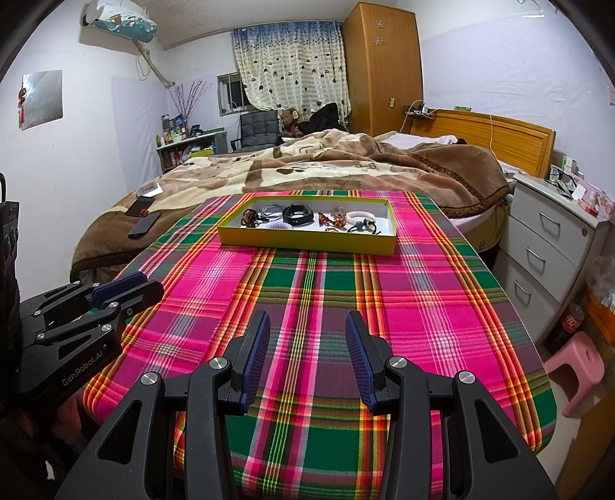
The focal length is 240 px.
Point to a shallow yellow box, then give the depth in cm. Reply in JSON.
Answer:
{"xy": [308, 240], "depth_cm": 34.2}

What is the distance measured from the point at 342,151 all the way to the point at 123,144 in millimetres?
1923

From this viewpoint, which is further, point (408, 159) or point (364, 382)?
point (408, 159)

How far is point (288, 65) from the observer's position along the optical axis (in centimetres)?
206.9

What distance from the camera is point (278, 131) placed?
241.5cm

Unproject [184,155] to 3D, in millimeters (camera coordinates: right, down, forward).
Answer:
(-1360, -1145, 2229)

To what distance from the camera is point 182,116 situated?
2216 millimetres

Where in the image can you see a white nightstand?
(554,239)

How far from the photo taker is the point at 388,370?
7.5 cm

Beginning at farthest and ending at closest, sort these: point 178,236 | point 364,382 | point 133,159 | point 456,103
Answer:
point 133,159
point 456,103
point 178,236
point 364,382

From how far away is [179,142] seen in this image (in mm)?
2099

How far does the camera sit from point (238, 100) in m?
2.305

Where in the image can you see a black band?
(298, 214)

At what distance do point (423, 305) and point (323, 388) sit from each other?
147 millimetres

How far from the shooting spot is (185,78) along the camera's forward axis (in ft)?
6.550

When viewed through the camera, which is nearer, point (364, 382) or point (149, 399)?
point (149, 399)

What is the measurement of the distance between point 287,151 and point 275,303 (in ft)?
4.364

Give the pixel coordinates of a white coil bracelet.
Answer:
[359, 218]

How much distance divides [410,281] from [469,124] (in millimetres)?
1581

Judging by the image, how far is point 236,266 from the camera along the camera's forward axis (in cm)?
32.9

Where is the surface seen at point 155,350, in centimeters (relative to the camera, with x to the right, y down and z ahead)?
(-16.0, 9.9, 20.2)
